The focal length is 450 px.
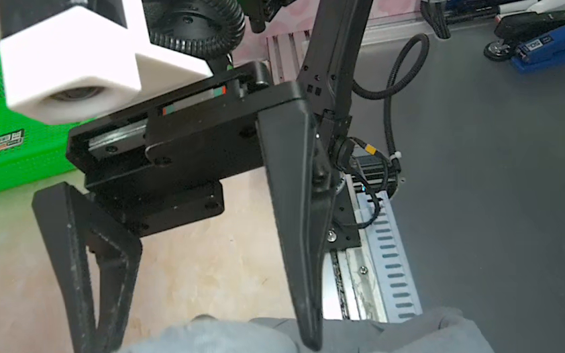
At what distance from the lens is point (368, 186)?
63.7cm

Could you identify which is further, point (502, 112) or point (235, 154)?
point (502, 112)

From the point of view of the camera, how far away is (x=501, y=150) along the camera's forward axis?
0.67m

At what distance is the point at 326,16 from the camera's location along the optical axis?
0.48m

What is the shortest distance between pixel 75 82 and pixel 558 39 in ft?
2.55

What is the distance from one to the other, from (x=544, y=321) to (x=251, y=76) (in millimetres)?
492

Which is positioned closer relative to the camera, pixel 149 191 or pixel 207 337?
pixel 207 337

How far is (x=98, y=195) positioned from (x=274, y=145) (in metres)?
0.10

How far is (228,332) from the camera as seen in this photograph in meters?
0.10

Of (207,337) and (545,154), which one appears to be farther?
(545,154)

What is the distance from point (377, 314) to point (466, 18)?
527mm

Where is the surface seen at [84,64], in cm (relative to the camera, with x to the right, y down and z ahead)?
(-5.3, -2.8, 11.2)

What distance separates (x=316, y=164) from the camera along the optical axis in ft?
0.64

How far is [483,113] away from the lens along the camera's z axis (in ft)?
2.31

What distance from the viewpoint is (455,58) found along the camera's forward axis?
0.77m

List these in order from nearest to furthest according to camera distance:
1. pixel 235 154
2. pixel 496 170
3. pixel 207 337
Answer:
pixel 207 337 → pixel 235 154 → pixel 496 170

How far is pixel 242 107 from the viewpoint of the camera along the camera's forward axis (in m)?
0.18

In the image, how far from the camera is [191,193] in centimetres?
22.9

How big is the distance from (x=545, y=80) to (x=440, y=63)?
147mm

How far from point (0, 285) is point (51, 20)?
0.61 meters

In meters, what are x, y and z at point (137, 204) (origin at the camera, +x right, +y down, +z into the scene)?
(-0.078, 0.013, 0.234)

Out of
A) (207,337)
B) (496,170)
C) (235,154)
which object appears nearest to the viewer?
(207,337)

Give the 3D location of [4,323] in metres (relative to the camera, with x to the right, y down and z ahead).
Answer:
(-0.366, 0.180, 0.569)
